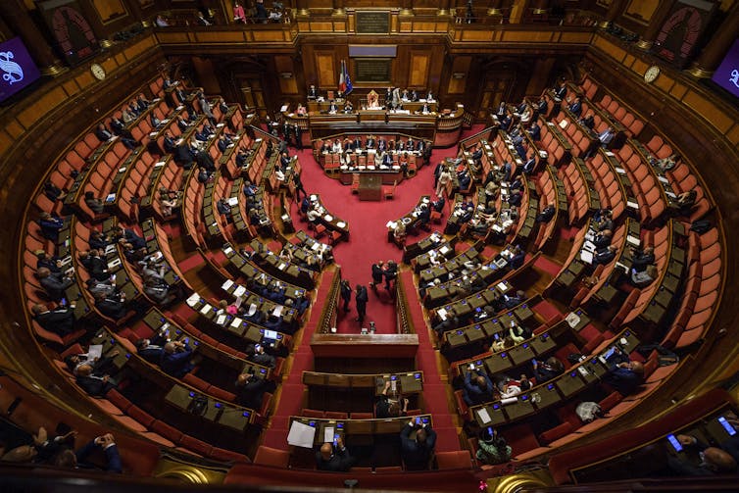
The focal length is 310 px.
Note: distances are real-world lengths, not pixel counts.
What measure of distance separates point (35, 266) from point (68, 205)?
174cm

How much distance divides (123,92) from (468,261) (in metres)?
12.8

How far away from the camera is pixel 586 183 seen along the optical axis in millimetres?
8766

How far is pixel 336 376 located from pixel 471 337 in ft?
9.46

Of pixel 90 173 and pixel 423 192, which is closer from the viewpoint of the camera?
pixel 90 173

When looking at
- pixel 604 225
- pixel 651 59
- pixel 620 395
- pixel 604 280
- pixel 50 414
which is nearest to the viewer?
pixel 50 414

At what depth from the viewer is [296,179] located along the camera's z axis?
1204 centimetres

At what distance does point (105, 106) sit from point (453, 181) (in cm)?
1190

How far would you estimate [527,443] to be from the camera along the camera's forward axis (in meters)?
5.15

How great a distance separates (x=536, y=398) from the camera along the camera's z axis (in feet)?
17.1

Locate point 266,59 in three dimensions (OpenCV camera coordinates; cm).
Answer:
(-468, -848, 1412)

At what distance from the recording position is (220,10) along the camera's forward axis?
1334cm

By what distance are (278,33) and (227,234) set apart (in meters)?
9.34

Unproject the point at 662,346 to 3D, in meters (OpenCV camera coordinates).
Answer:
(4.89, 1.67, 5.21)

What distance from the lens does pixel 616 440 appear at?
358 centimetres

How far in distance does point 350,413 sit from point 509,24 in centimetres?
1540

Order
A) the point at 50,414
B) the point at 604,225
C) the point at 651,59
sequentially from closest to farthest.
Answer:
1. the point at 50,414
2. the point at 604,225
3. the point at 651,59

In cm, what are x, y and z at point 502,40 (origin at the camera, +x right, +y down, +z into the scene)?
(561, -869, 1316)

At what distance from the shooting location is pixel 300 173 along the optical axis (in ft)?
44.3

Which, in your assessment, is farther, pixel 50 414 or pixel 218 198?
pixel 218 198

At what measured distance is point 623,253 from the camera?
6723 millimetres

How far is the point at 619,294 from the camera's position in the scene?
6.57m

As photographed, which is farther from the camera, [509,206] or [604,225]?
[509,206]
